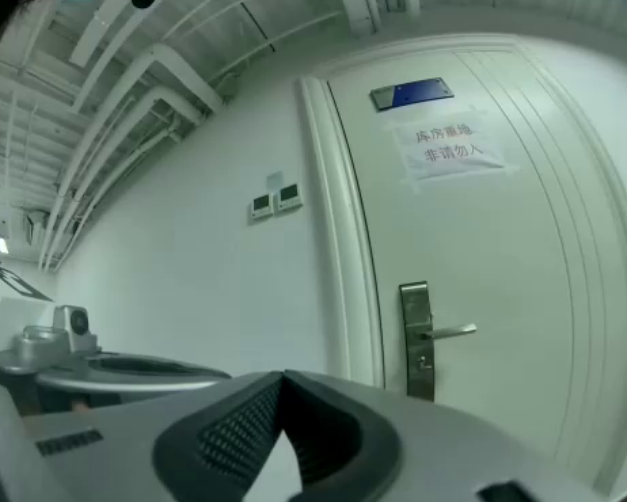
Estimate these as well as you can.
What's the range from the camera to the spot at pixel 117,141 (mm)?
Somewhere near 902 mm.
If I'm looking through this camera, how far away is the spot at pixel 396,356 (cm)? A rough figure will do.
Roughly 47 cm.
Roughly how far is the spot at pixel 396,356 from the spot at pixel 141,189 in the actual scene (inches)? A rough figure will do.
70 in
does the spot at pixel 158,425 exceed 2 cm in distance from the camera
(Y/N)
Y
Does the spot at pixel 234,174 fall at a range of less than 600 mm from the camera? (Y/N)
N
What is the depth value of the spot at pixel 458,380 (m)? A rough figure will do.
It's 0.41 m away.
